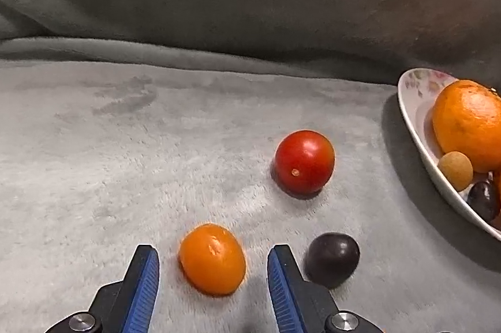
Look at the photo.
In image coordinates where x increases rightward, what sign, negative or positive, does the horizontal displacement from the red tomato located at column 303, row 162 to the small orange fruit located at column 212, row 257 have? Negative
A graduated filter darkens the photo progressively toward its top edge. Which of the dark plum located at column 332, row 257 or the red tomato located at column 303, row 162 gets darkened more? The red tomato
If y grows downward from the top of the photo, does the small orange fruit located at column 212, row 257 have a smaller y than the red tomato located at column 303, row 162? No
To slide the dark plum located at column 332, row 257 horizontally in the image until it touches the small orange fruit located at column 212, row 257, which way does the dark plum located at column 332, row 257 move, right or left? Left
